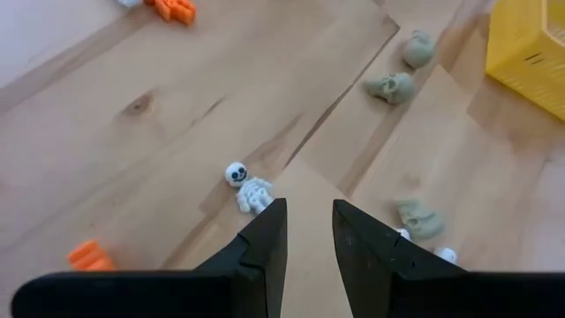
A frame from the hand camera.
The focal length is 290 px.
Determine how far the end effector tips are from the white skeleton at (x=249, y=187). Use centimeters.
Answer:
The gap is 5.3 cm.
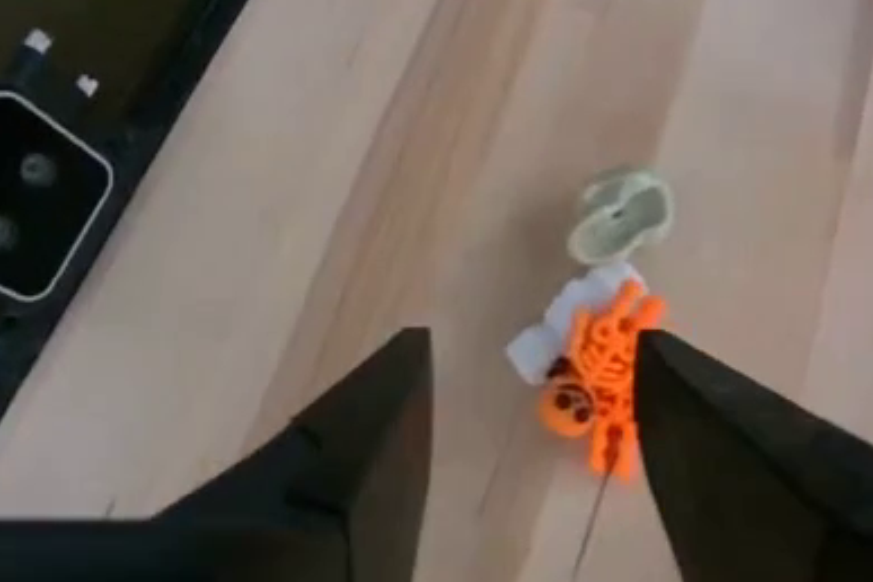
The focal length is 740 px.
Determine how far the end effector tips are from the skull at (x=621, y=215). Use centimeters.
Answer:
The gap is 7.0 cm.
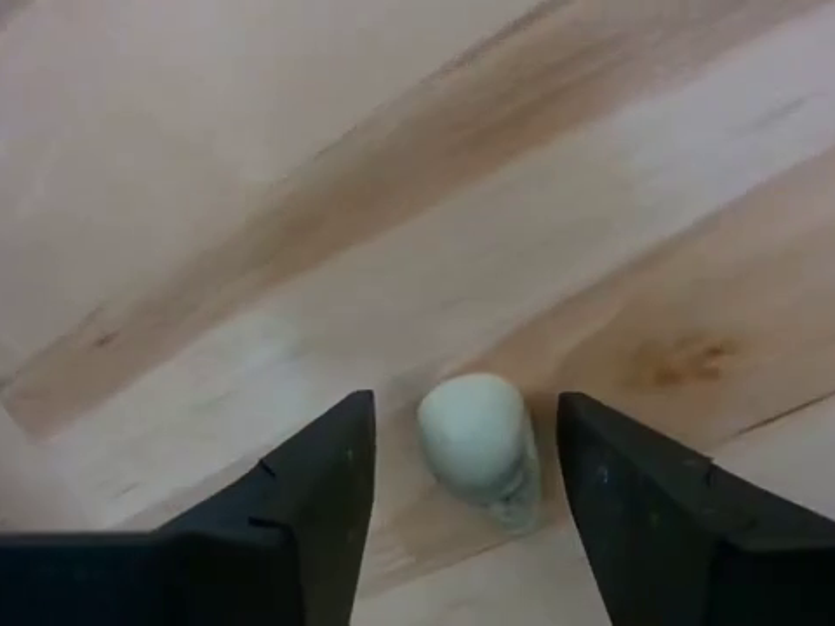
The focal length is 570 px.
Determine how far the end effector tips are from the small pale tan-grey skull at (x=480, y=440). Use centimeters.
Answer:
The gap is 0.8 cm.
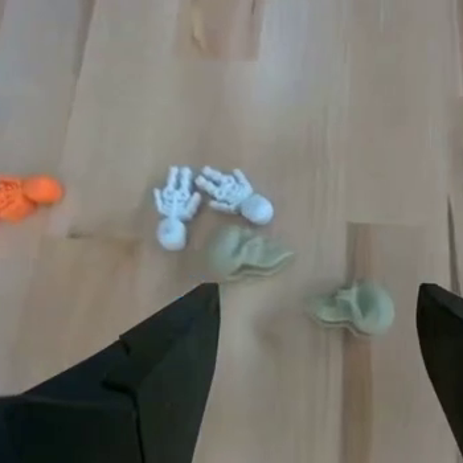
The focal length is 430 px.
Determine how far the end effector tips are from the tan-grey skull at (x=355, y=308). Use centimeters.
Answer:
The gap is 7.0 cm.
